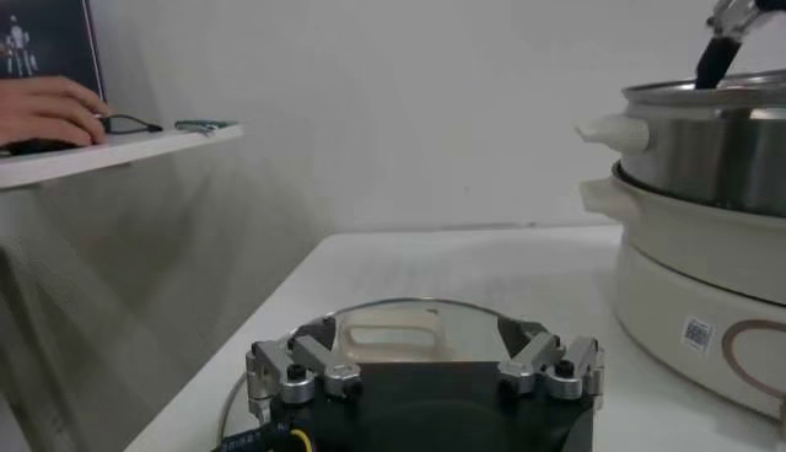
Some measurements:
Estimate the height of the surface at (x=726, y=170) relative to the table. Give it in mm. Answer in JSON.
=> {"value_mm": 171}
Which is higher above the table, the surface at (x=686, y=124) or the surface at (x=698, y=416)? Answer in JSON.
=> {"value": "surface at (x=686, y=124)"}
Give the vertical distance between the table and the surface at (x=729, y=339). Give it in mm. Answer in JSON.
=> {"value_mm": 58}
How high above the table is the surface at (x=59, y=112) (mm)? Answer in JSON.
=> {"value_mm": 242}
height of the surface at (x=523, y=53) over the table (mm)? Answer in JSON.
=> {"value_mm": 268}
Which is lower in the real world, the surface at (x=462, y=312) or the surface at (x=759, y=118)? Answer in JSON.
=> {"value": "surface at (x=462, y=312)"}
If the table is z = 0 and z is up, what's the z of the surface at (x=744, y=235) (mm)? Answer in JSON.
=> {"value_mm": 133}
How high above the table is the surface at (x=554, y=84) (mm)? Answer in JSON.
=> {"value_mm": 222}
